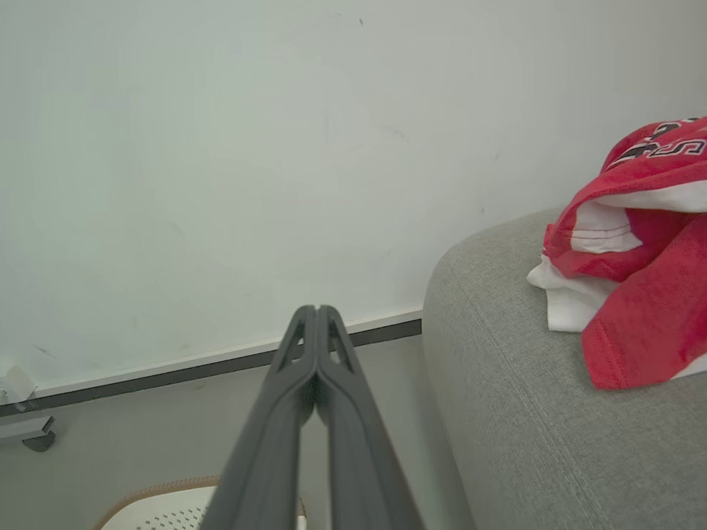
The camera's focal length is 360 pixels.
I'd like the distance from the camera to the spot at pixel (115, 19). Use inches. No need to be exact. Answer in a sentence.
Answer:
Relative to the camera, the spot at pixel (115, 19) sits at a depth of 20 inches.
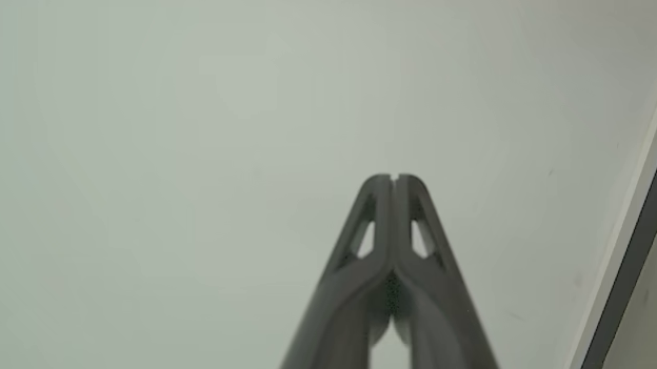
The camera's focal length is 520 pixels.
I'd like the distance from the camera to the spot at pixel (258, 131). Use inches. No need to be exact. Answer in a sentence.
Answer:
Relative to the camera, the spot at pixel (258, 131) sits at a depth of 27 inches.
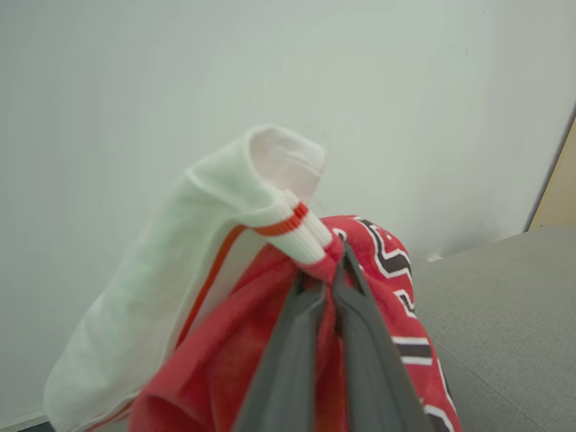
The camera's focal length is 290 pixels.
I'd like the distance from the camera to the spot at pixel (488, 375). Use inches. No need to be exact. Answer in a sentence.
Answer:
Relative to the camera, the spot at pixel (488, 375) sits at a depth of 15 inches.
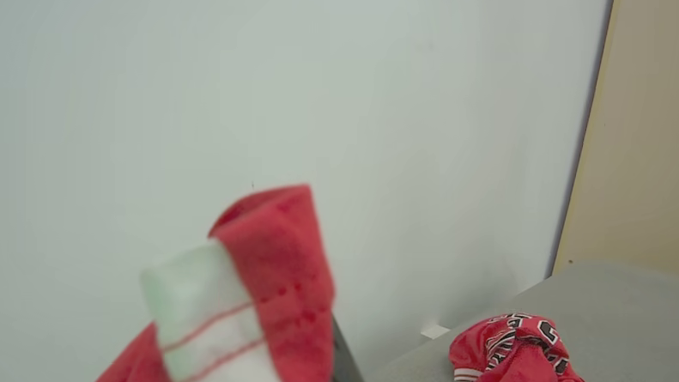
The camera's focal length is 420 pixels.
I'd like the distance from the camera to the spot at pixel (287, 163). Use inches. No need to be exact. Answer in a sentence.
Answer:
Relative to the camera, the spot at pixel (287, 163) sits at a depth of 28 inches.
